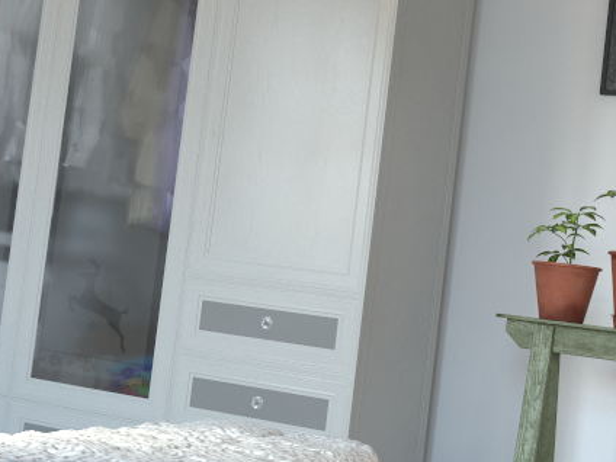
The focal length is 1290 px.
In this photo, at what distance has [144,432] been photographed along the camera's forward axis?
1.50m

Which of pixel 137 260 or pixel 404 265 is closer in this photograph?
pixel 404 265

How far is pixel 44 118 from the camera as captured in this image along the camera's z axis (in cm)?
341

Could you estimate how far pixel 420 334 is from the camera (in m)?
3.47

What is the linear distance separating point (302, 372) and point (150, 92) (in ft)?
10.2

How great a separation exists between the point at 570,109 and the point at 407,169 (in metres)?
0.64

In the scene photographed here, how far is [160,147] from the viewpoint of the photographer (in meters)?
5.79

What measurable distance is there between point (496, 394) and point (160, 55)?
2.93 metres

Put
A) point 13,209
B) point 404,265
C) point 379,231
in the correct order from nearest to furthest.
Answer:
point 379,231
point 404,265
point 13,209

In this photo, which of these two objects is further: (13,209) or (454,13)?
(13,209)

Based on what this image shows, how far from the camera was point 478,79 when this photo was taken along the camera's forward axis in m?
3.74

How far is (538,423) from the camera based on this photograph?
3046 millimetres

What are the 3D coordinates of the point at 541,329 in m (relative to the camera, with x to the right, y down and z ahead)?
(0.55, 0.23, 3.10)

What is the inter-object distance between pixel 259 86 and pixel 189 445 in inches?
72.8

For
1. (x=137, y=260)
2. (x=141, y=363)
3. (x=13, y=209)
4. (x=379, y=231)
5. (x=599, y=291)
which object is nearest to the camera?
(x=379, y=231)

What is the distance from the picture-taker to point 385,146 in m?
3.07

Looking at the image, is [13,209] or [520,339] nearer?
[520,339]

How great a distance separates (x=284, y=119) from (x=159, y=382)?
725mm

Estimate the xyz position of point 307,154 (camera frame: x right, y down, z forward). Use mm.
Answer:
(-3, -184, 3114)

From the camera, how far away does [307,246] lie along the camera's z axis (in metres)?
3.10

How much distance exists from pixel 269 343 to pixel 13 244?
0.79 meters

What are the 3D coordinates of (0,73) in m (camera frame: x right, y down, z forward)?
(-1.45, -0.75, 5.99)

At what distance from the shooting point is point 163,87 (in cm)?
589
